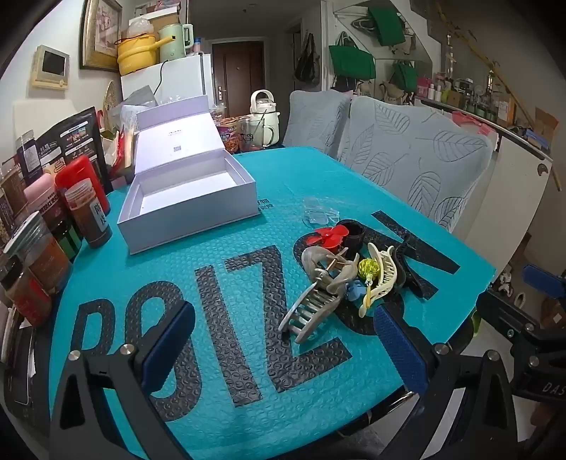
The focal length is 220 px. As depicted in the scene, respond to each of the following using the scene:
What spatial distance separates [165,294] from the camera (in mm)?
225

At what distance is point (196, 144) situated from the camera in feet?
1.51

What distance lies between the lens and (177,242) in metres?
0.30

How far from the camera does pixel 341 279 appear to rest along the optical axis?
17.4cm

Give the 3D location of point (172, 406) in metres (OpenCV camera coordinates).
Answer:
(-0.094, 0.143, 0.128)

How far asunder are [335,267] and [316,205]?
16.3cm

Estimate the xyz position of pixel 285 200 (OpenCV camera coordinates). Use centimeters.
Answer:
(0.7, -7.0, 38.3)

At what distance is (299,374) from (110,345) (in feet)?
0.68

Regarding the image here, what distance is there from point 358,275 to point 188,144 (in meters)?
0.47

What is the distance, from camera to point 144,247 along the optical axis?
28.5 cm

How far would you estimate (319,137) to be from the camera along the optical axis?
2.694 ft

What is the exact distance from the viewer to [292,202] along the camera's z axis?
14.78 inches

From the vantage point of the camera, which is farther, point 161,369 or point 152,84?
point 152,84

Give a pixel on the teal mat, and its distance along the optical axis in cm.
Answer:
(283,183), 43.9 cm

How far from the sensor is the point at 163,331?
0.254 feet

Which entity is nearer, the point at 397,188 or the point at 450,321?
the point at 450,321

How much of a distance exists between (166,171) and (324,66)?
1920 mm

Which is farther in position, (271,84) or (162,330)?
(271,84)
